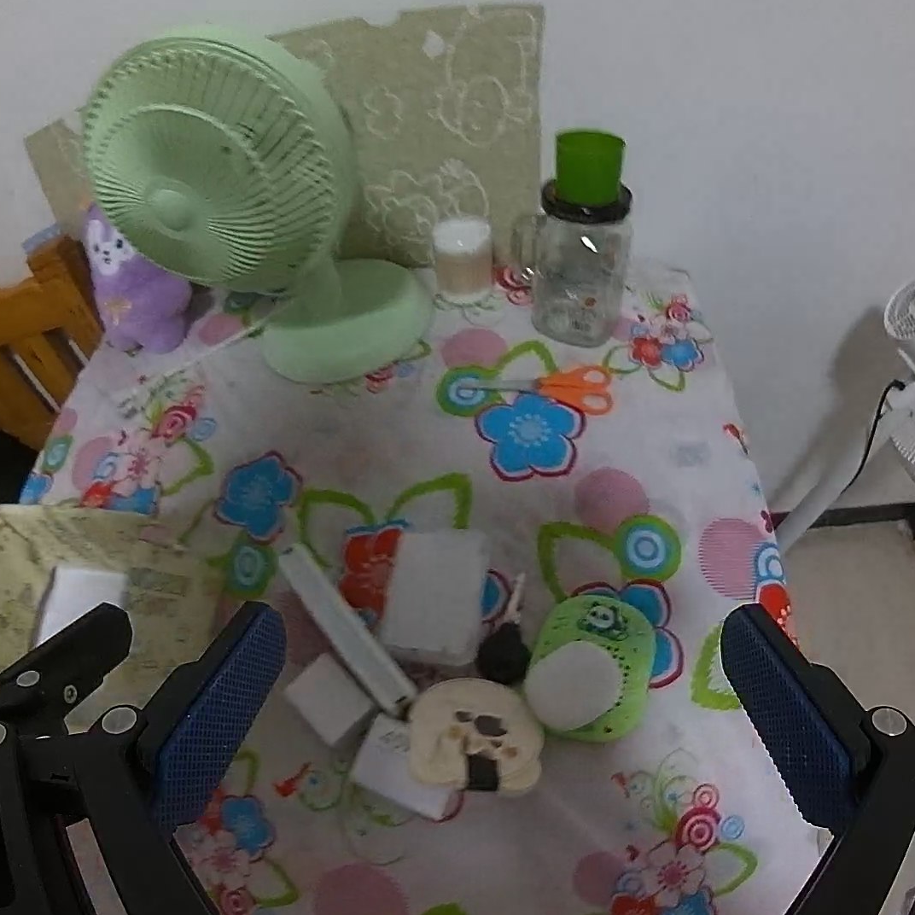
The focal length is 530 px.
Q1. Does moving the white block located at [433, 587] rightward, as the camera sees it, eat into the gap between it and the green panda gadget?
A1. yes

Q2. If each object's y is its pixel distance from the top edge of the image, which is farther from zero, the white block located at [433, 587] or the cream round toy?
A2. the cream round toy

